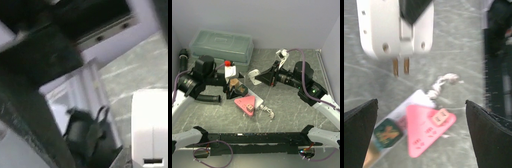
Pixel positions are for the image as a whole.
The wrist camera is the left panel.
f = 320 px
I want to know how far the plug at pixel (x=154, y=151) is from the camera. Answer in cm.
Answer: The depth is 12.0 cm.
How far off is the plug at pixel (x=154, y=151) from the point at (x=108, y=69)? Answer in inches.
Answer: I'd say 27.3 in.
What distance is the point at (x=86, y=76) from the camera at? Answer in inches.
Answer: About 32.8 in from the camera.
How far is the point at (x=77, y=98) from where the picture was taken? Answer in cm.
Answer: It's 80.6 cm away.
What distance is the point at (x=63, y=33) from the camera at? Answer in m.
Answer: It's roughly 0.215 m from the lens.
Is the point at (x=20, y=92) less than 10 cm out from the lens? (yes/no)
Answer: no
